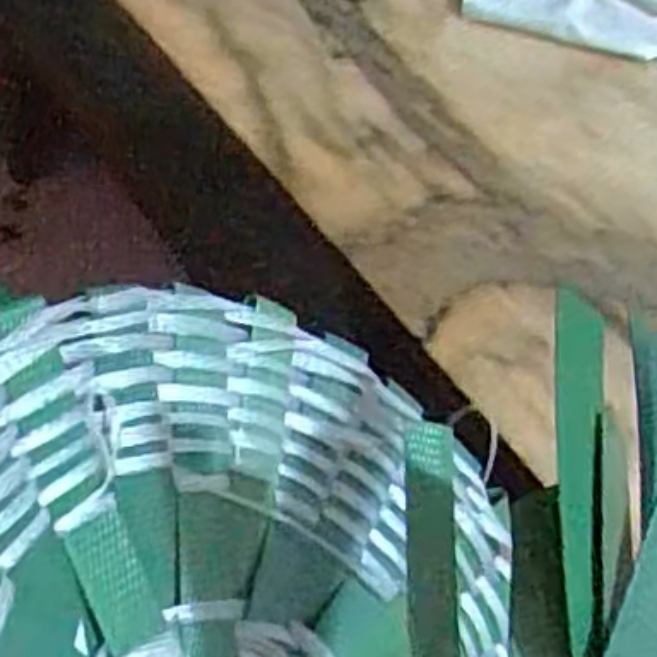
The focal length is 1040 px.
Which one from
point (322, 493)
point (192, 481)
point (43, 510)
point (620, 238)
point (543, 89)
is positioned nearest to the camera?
point (43, 510)

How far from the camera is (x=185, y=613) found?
25.3 centimetres

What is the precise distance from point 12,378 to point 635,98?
15.76 inches

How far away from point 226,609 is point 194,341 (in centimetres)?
6.7

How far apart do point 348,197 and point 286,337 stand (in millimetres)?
196

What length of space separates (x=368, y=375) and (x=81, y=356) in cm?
9.2

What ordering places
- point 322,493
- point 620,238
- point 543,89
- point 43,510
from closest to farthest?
point 43,510 → point 322,493 → point 620,238 → point 543,89

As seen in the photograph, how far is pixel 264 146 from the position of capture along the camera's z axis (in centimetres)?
48.5

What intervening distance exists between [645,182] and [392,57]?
0.142 meters

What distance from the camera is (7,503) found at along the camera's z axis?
0.739 feet

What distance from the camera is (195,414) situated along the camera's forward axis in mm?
264

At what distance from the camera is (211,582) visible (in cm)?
26.0

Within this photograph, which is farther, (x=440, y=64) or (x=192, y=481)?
(x=440, y=64)

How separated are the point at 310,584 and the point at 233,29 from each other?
0.341m

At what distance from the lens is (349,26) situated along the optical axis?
0.545 m

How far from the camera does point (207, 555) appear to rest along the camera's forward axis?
260mm

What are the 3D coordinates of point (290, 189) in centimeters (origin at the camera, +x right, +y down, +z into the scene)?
(-1.8, -6.4, 47.5)

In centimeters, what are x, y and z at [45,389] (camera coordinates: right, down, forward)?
(-6.4, 1.4, 23.6)

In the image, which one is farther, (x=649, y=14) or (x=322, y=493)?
(x=649, y=14)

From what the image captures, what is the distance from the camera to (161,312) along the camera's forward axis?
0.849 ft

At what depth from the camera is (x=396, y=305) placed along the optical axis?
434 millimetres

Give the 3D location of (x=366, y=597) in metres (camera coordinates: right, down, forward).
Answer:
(0.011, 0.074, 0.293)
